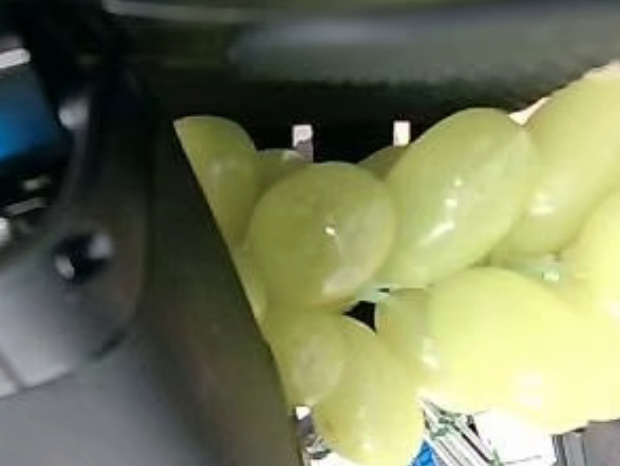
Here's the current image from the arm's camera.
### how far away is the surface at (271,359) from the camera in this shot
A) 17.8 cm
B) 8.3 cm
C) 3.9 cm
B) 8.3 cm

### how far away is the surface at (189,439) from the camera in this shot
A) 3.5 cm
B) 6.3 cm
B) 6.3 cm

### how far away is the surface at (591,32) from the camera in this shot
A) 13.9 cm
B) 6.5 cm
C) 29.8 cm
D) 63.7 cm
B) 6.5 cm

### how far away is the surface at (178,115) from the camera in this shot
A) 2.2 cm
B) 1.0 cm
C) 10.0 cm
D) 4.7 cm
C) 10.0 cm

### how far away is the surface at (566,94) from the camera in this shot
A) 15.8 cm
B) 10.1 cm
B) 10.1 cm

